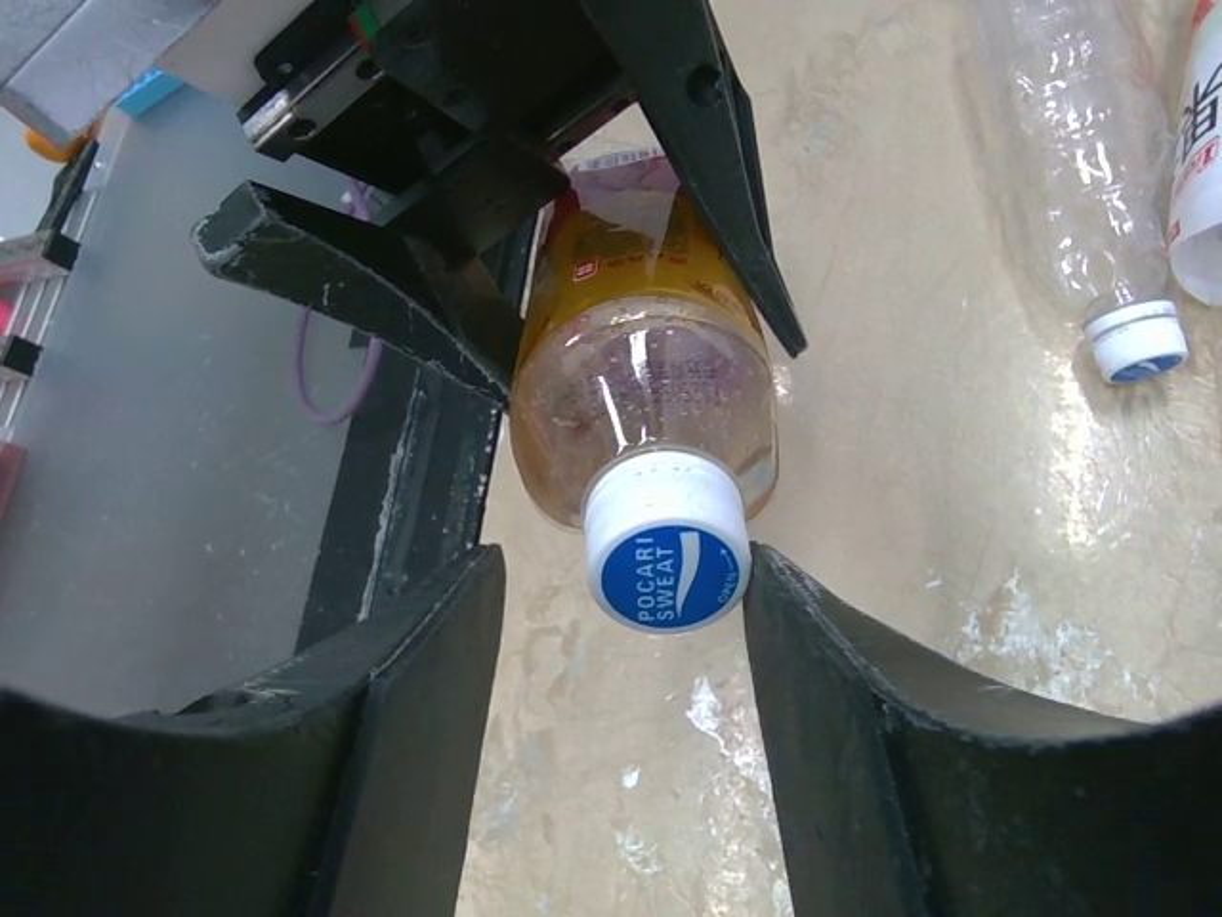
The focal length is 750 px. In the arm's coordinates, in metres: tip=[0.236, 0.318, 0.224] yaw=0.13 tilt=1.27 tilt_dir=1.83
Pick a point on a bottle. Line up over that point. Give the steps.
Bottle: pixel (642, 425)
Spot straight below the gripper: (618, 560)
Error right in the image ≈ 0.009 m
Error up in the image ≈ 0.025 m
Image right, in the arm's axes = (cos(yaw), sin(yaw)) = (cos(0.13), sin(0.13)) = (0.992, 0.130)
Image up, in the arm's axes = (-sin(yaw), cos(yaw)) = (-0.130, 0.992)
Move = error right * image right + error up * image up = 0.009 * (0.992, 0.130) + 0.025 * (-0.130, 0.992) = (0.006, 0.026) m
New position = tip + move = (0.236, 0.318) + (0.006, 0.026) = (0.242, 0.344) m
Length of the move = sqrt(0.006^2 + 0.026^2) = 0.027 m
Already lined up (within 0.02 m)? 0.027 >= 0.02, so no
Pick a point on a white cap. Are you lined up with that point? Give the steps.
White cap: pixel (669, 545)
Spot straight below the gripper: (618, 560)
Error right in the image ≈ 0.018 m
Error up in the image ≈ -0.003 m
Image right, in the arm's axes = (cos(yaw), sin(yaw)) = (cos(0.13), sin(0.13)) = (0.992, 0.130)
Image up, in the arm's axes = (-sin(yaw), cos(yaw)) = (-0.130, 0.992)
Move = error right * image right + error up * image up = 0.018 * (0.992, 0.130) + (-0.003) * (-0.130, 0.992) = (0.018, -0.001) m
New position = tip + move = (0.236, 0.318) + (0.018, -0.001) = (0.254, 0.317) m
Length of the move = sqrt(0.018^2 + (-0.001)^2) = 0.018 m
Lined up (within 0.02 m)? 0.018 < 0.02, so yes
